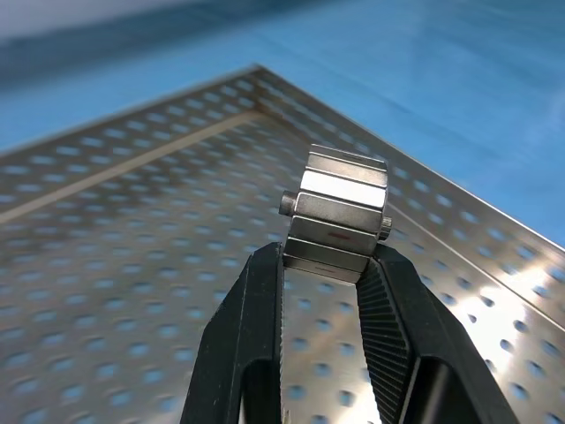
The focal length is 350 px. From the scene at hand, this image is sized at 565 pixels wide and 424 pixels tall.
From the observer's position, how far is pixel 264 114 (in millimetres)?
294

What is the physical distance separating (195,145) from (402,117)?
0.189 meters

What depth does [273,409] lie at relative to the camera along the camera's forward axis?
0.058m

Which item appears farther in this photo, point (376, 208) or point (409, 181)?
point (409, 181)

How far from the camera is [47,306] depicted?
0.601ft

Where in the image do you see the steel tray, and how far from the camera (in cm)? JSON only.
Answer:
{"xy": [116, 230], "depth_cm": 21.9}

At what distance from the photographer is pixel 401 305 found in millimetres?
69

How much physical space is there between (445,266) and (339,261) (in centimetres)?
14.1

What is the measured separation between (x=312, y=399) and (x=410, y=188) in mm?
140

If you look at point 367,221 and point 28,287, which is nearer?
point 367,221

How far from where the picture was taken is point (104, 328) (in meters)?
0.176

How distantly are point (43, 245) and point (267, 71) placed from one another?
198 millimetres

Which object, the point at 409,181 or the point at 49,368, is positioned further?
the point at 409,181

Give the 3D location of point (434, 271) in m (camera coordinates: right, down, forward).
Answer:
(0.091, 0.035, 0.201)

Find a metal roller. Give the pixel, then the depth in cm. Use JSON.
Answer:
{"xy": [341, 212], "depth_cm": 8.7}

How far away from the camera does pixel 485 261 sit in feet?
0.673

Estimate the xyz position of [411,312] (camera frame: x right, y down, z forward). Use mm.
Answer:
(26, 19, 67)

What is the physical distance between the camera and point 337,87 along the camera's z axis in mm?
360

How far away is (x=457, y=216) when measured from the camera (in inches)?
8.30
